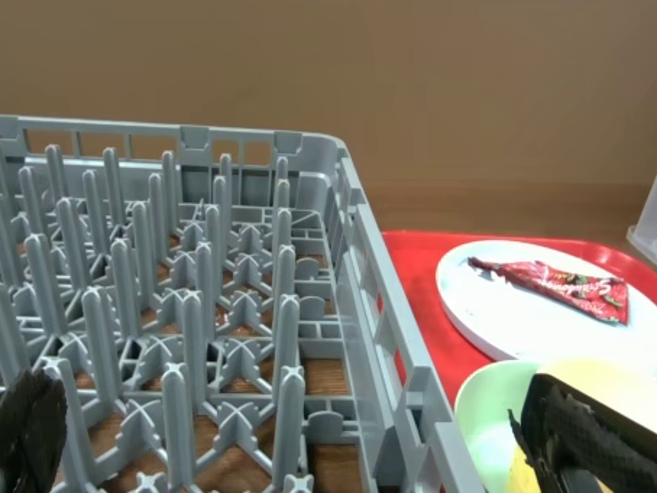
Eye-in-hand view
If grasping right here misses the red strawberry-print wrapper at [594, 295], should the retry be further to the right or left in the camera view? right
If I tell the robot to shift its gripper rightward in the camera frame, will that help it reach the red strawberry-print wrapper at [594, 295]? yes
